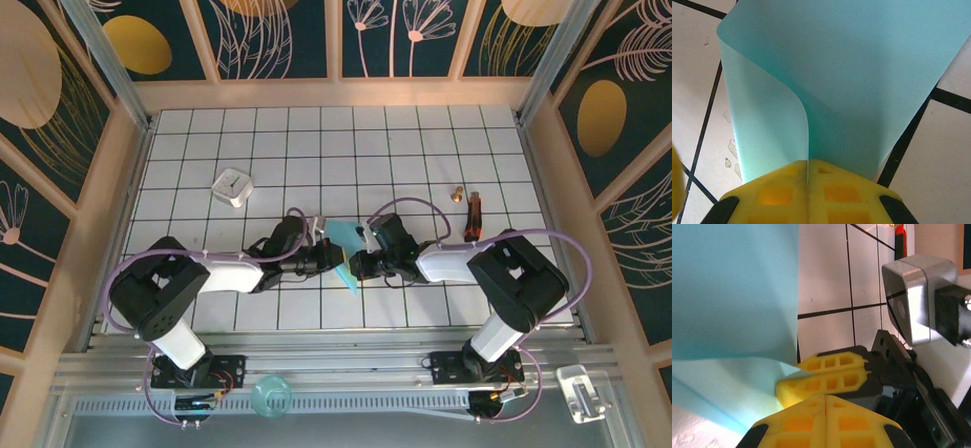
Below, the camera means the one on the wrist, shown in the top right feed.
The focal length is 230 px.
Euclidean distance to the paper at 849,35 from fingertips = 5.8 centimetres
